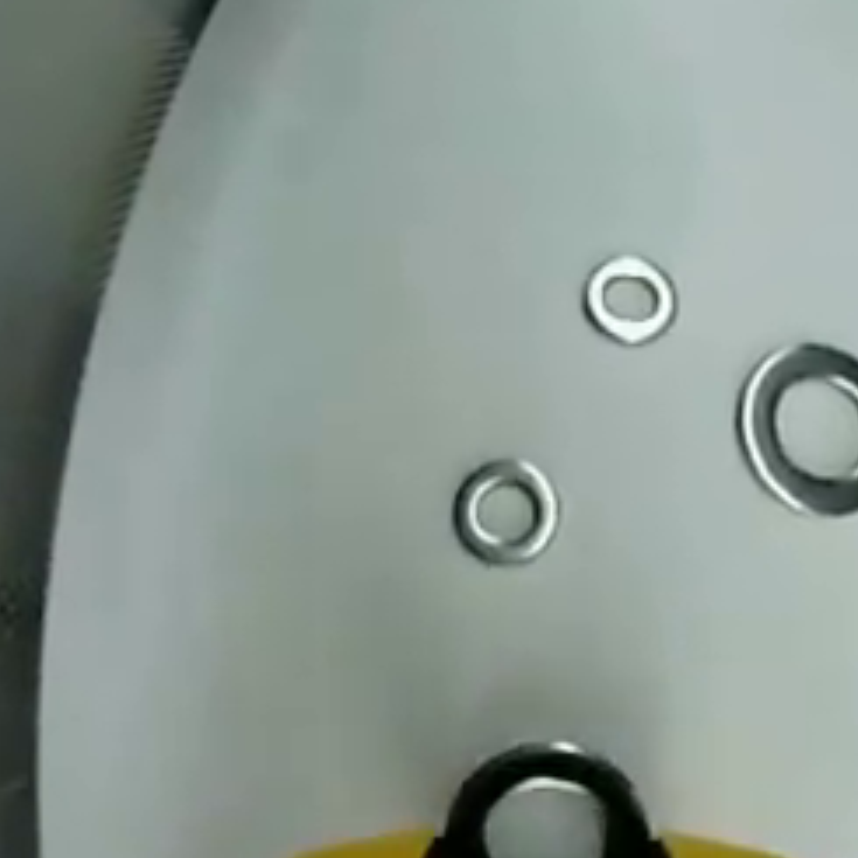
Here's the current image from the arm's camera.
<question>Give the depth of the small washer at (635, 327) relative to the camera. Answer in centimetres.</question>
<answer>About 14.7 centimetres.</answer>
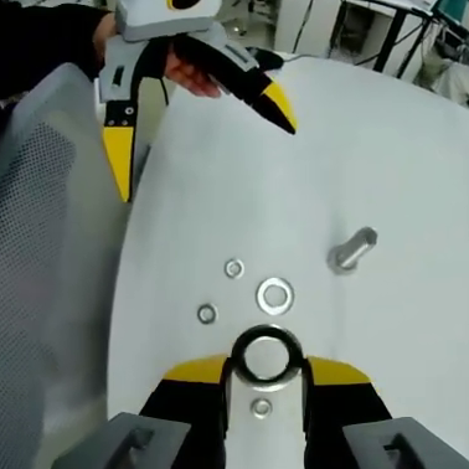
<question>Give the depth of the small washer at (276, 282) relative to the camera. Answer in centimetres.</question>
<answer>About 25.3 centimetres.</answer>
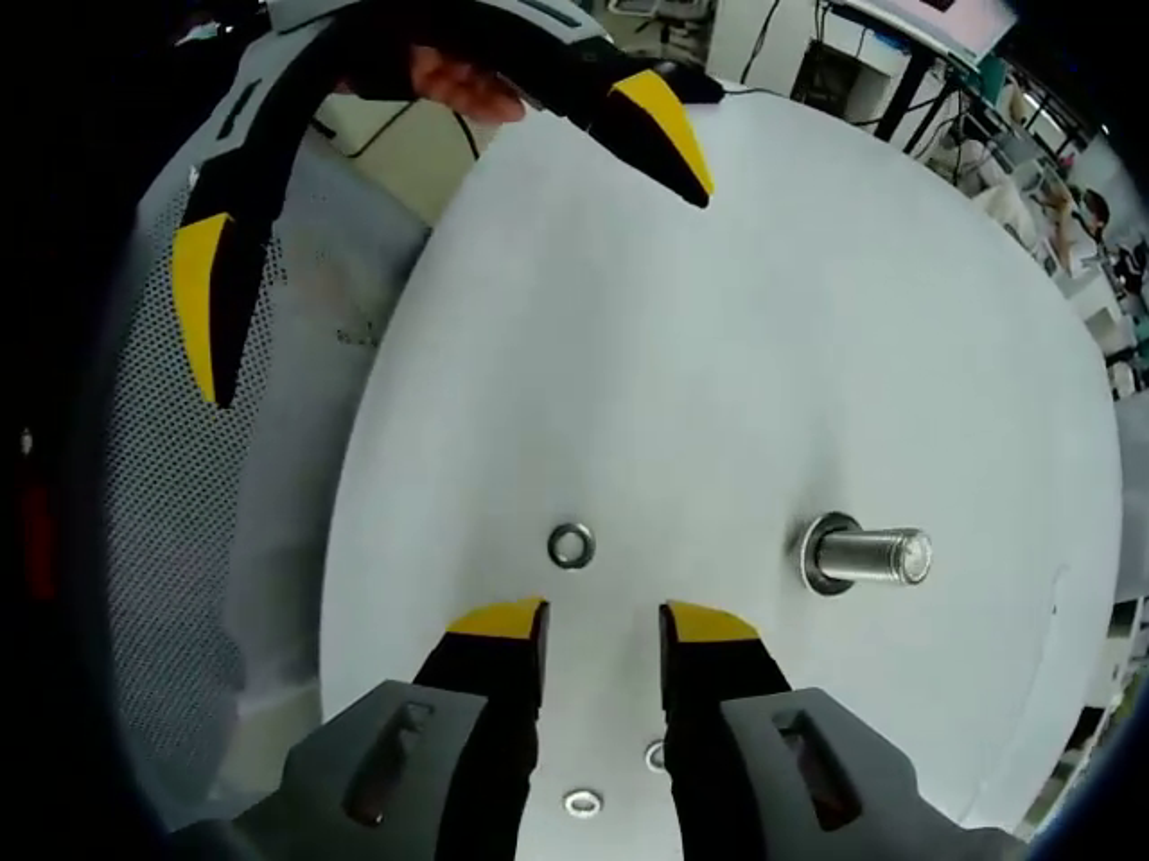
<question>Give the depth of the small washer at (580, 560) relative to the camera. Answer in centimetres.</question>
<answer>About 15.0 centimetres.</answer>
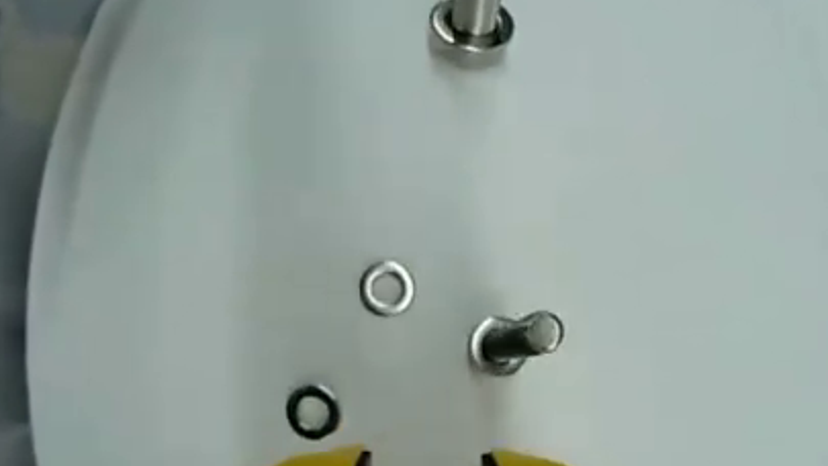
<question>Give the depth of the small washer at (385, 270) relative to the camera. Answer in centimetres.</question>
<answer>About 15.2 centimetres.</answer>
